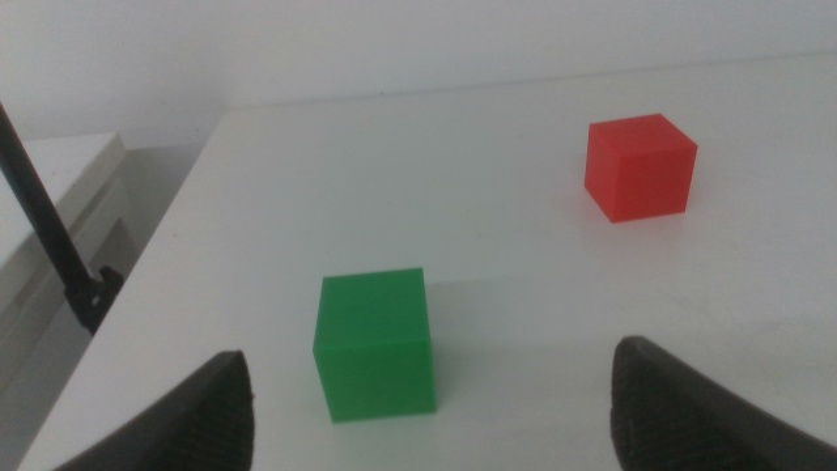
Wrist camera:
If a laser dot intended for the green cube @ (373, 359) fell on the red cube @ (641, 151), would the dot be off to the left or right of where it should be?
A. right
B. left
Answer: A.
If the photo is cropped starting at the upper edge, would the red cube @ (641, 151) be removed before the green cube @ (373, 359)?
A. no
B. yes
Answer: B.
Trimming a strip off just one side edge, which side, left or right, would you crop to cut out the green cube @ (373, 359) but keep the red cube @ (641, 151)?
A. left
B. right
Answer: A.
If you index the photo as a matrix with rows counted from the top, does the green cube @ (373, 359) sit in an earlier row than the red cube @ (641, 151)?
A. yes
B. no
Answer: B.
